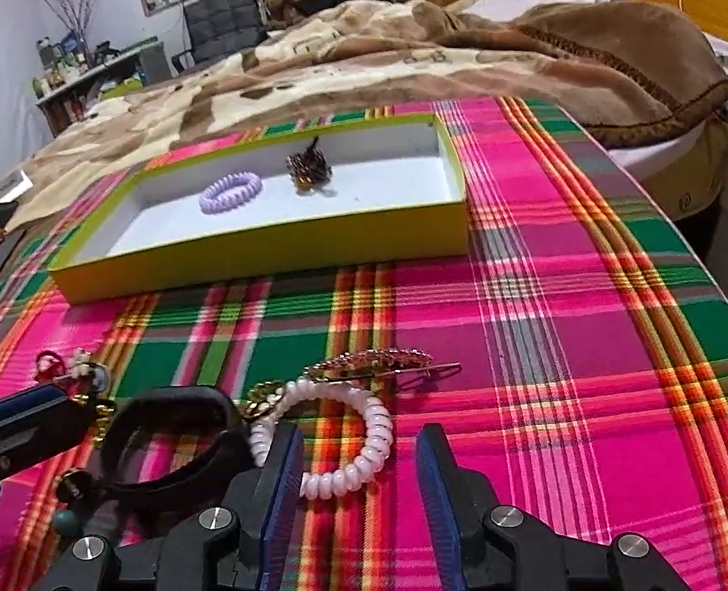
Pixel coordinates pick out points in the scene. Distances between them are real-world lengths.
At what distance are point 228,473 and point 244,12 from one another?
2.652 m

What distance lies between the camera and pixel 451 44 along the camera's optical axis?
101.2 centimetres

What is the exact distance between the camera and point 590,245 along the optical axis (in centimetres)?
21.4

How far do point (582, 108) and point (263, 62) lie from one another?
0.960 metres

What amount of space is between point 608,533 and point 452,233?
0.156 m

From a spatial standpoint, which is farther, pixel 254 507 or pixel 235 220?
pixel 235 220

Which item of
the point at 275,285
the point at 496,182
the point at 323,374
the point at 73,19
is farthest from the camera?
the point at 73,19

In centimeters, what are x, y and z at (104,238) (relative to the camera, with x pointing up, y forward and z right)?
(5.2, 30.7, -21.5)

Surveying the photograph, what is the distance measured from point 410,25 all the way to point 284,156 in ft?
3.551

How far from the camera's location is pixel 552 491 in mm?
123

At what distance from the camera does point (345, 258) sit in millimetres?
228

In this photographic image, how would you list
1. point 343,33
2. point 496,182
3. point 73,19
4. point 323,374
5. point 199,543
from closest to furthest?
1. point 199,543
2. point 323,374
3. point 496,182
4. point 343,33
5. point 73,19

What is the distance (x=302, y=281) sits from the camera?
0.229 metres

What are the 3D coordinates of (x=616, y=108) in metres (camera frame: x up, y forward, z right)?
(0.312, 0.559, 0.408)

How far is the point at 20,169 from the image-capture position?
0.748 m

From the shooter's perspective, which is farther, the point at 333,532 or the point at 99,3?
the point at 99,3

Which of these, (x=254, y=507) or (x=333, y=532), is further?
(x=333, y=532)

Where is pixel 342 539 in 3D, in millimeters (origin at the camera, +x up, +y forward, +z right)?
(-79, 123, -7)

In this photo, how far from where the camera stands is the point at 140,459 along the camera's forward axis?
0.516ft

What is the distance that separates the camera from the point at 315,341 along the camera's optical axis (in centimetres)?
19.4

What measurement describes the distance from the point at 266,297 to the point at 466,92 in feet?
1.812

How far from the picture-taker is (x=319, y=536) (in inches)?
4.93

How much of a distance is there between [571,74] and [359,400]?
0.783 metres
